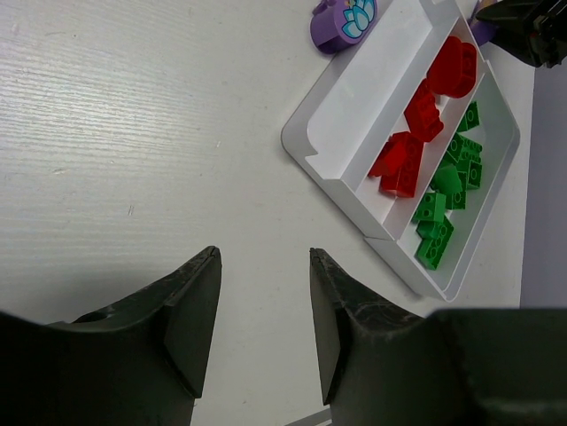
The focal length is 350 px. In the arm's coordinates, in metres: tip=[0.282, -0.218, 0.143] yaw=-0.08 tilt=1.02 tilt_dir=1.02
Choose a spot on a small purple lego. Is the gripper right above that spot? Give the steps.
Small purple lego: at (341, 22)
Where the gripper would land: (164, 236)
Offset right in the picture ≈ 0.138 m
Offset up in the picture ≈ 0.181 m
Picture right, in the arm's axes = (cos(yaw), sin(yaw)) = (cos(-0.08), sin(-0.08)) = (0.997, -0.080)
Picture up, in the arm's axes = (-sin(yaw), cos(yaw)) = (0.080, 0.997)
Move = offset right * picture right + offset up * picture up = 0.138 * (0.997, -0.080) + 0.181 * (0.080, 0.997) = (0.152, 0.169) m
Target = tip + move = (0.282, -0.218) + (0.152, 0.169) = (0.434, -0.049) m
Length of the move = sqrt(0.152^2 + 0.169^2) = 0.227 m
Lined up (within 0.02 m)? 0.227 >= 0.02, so no
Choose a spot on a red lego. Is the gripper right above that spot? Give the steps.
Red lego: at (392, 155)
Where the gripper would land: (164, 236)
Offset right in the picture ≈ 0.209 m
Offset up in the picture ≈ 0.072 m
Picture right, in the arm's axes = (cos(yaw), sin(yaw)) = (cos(-0.08), sin(-0.08)) = (0.997, -0.080)
Picture up, in the arm's axes = (-sin(yaw), cos(yaw)) = (0.080, 0.997)
Move = offset right * picture right + offset up * picture up = 0.209 * (0.997, -0.080) + 0.072 * (0.080, 0.997) = (0.214, 0.055) m
Target = tip + move = (0.282, -0.218) + (0.214, 0.055) = (0.496, -0.163) m
Length of the move = sqrt(0.214^2 + 0.055^2) = 0.221 m
Lined up (within 0.02 m)? 0.221 >= 0.02, so no
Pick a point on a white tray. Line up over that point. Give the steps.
White tray: at (339, 129)
Where the gripper would land: (164, 236)
Offset right in the picture ≈ 0.168 m
Offset up in the picture ≈ 0.098 m
Picture right, in the arm's axes = (cos(yaw), sin(yaw)) = (cos(-0.08), sin(-0.08)) = (0.997, -0.080)
Picture up, in the arm's axes = (-sin(yaw), cos(yaw)) = (0.080, 0.997)
Move = offset right * picture right + offset up * picture up = 0.168 * (0.997, -0.080) + 0.098 * (0.080, 0.997) = (0.175, 0.084) m
Target = tip + move = (0.282, -0.218) + (0.175, 0.084) = (0.457, -0.134) m
Length of the move = sqrt(0.175^2 + 0.084^2) = 0.194 m
Lined up before the move (within 0.02 m)? 0.194 >= 0.02, so no
